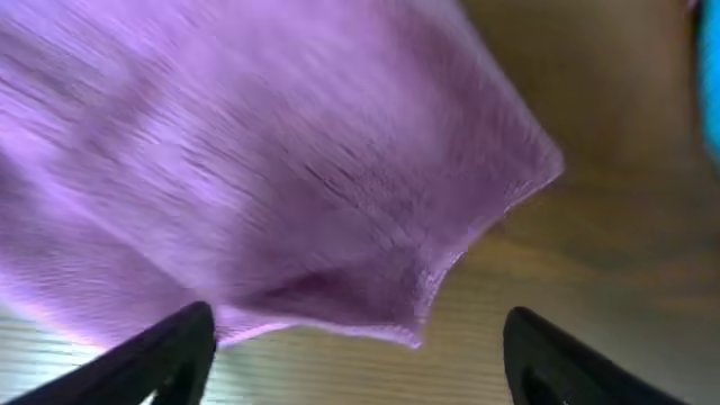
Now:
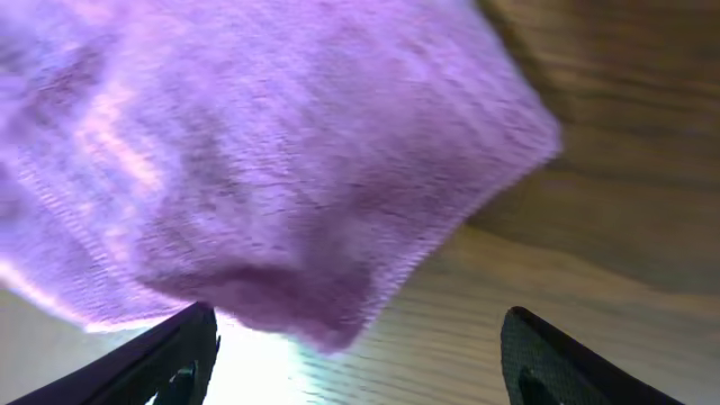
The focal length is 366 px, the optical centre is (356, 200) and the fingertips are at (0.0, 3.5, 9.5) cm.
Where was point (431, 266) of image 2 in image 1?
[456, 267]
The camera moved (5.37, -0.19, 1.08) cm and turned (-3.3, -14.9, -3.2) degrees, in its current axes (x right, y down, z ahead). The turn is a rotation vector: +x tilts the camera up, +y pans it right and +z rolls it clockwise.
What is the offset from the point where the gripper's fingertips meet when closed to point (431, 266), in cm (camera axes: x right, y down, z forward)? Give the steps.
In image 1: (456, 267)
Lens distortion: small
Without the rotation = (456, 267) rotated by (3.3, 14.9, 3.2) degrees = (563, 261)
Disparity in x = 563 - 431 = 132 px
Pixels from centre = 563 - 356 = 207 px
Depth = (focal length * move right - pixels from centre * move ahead) / disparity = (366 * 5.37 - 207 * 1.08) / 132 = (1965.42 - 223.56) / 132 = 1741.86 / 132 = 13.2 cm
Right of the camera = (x - centre x) * depth / focal length = (431 - 356) * 13.2 / 366 = 2.7 cm
Down from the camera = (y - centre y) * depth / focal length = (266 - 200) * 13.2 / 366 = 2.4 cm
Offset = (right, down, depth) - fingertips = (2.7, 2.4, 13.2) - (0.0, 3.5, 9.5) = (2.7, -1.1, 3.7) cm
Would closing now pinch that exact spot? no
